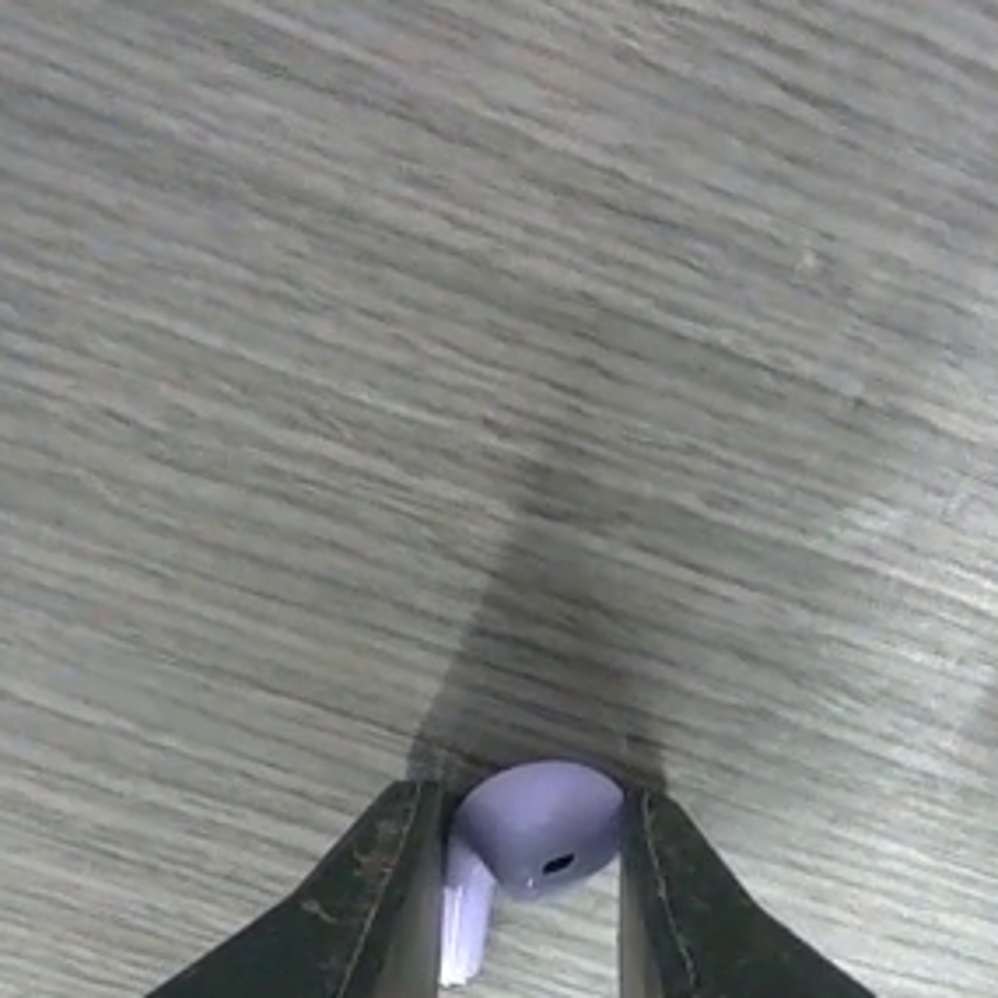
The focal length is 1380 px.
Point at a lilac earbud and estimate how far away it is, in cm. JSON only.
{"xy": [534, 828], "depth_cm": 14.3}
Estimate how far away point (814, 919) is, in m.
0.153
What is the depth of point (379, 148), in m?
0.114
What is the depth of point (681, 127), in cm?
11.2
